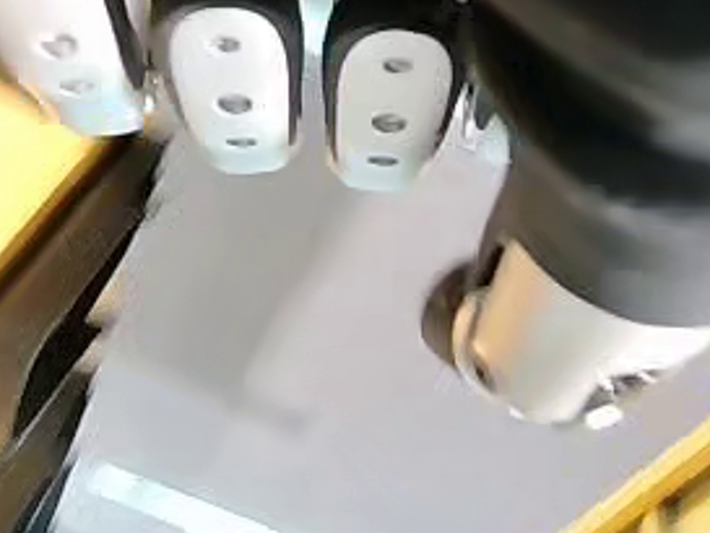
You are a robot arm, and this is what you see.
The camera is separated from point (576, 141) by 0.071m.
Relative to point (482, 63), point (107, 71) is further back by 0.026m.
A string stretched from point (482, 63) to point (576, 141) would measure 0.013m.
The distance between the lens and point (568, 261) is 0.083m.
